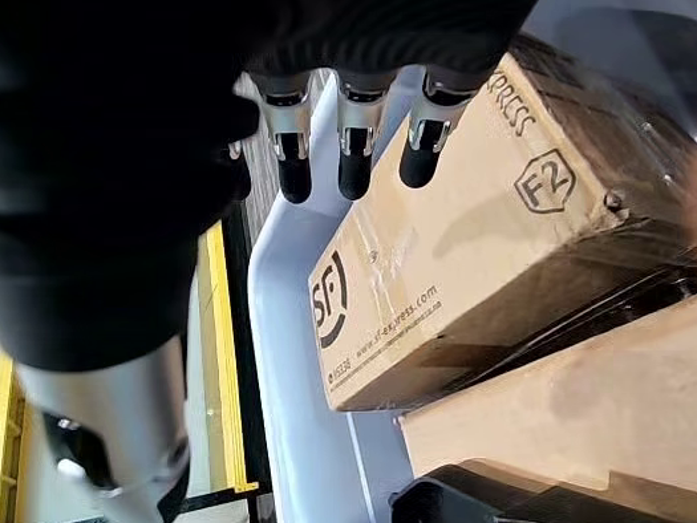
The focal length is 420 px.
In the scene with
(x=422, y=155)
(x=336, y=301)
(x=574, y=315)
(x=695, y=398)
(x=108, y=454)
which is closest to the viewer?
(x=108, y=454)

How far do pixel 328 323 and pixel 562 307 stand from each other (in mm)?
219

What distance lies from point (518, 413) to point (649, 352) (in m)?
0.095

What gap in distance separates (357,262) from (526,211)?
0.172 m

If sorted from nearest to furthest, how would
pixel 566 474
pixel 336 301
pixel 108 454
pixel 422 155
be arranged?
1. pixel 108 454
2. pixel 422 155
3. pixel 566 474
4. pixel 336 301

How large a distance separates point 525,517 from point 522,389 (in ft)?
0.291

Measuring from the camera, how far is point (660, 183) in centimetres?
23.0

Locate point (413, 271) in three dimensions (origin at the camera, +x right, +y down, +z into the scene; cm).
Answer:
(4.6, 0.7, 30.1)

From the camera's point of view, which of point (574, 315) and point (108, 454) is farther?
point (574, 315)

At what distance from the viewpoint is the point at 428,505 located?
341 millimetres

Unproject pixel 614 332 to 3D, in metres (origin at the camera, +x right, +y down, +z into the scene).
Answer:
(0.140, 0.037, 0.225)

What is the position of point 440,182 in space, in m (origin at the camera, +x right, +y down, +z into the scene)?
(0.060, -0.052, 0.277)

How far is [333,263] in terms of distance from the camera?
41.1 centimetres

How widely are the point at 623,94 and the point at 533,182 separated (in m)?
0.141

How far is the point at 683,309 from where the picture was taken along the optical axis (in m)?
0.196

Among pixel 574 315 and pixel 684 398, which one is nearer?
pixel 684 398

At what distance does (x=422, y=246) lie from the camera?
292 millimetres

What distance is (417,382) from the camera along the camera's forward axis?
36.0 centimetres

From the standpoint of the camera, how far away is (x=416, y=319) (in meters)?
0.297

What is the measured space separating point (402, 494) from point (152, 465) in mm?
323

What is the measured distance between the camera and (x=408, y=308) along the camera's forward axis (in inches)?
12.01

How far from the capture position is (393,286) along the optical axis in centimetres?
32.2
